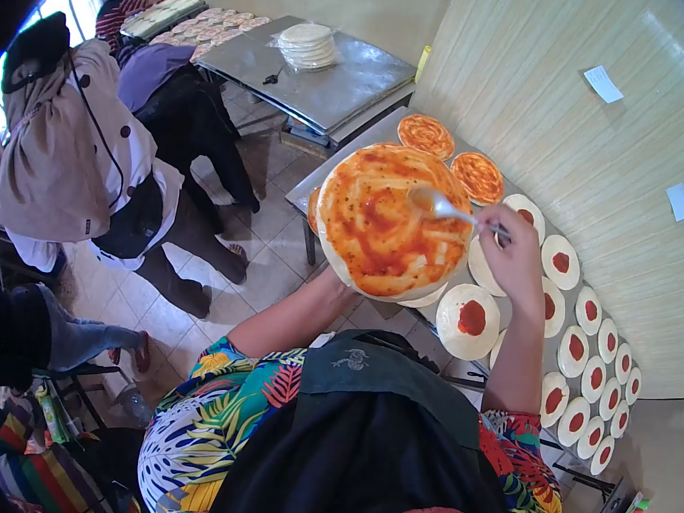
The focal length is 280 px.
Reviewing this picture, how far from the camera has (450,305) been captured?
0.673m

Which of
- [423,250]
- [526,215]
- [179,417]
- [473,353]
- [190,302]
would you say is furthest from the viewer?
[190,302]

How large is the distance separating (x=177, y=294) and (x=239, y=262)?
34.1cm

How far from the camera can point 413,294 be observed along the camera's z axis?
0.336 m

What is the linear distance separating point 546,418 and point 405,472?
0.896 metres

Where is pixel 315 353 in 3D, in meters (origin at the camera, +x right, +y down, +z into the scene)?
(-0.031, 0.106, 0.288)

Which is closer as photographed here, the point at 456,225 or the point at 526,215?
the point at 456,225

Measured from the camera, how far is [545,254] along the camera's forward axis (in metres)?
0.753

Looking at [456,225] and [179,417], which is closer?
[179,417]

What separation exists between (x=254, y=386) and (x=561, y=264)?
99.0 centimetres

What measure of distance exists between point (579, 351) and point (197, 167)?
7.902ft

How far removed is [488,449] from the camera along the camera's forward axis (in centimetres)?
19.2

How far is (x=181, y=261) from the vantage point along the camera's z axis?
4.649 feet

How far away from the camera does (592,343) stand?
0.717 metres

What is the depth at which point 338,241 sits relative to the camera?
311mm

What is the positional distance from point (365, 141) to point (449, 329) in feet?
2.039

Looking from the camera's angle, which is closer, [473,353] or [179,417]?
[179,417]

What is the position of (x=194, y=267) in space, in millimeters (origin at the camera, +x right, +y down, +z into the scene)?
(-873, 56, 1456)

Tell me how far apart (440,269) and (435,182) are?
114mm

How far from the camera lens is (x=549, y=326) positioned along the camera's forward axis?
2.122 feet

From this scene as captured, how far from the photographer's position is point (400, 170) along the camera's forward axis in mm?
328

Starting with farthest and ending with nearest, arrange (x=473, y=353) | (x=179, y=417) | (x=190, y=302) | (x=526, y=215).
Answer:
(x=190, y=302), (x=526, y=215), (x=473, y=353), (x=179, y=417)

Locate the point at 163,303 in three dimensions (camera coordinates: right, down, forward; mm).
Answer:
(-1048, 256, 1339)
